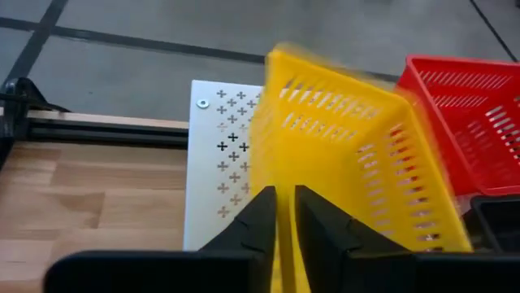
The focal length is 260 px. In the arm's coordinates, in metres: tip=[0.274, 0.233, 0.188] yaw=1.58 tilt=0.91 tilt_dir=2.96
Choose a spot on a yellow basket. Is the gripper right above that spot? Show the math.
Yellow basket: pixel (340, 141)
Spot straight below the gripper: (226, 261)
Gap right in the image ≈ 0.058 m
Gap up in the image ≈ 0.062 m
Image right, in the arm's axes = (cos(yaw), sin(yaw)) = (cos(1.58), sin(1.58)) = (-0.009, 1.000)
Image up, in the arm's axes = (-sin(yaw), cos(yaw)) = (-1.000, -0.009)
Move = gap right × image right + gap up × image up = 0.058 × (-0.009, 1.000) + 0.062 × (-1.000, -0.009) = (-0.063, 0.057) m
Goal = tip + move = (0.274, 0.233) + (-0.063, 0.057) = (0.211, 0.290) m
Distance to move = √((-0.063)² + 0.057²) = 0.085 m
Lined up (within 0.02 m)? 0.085 ≥ 0.02, so no
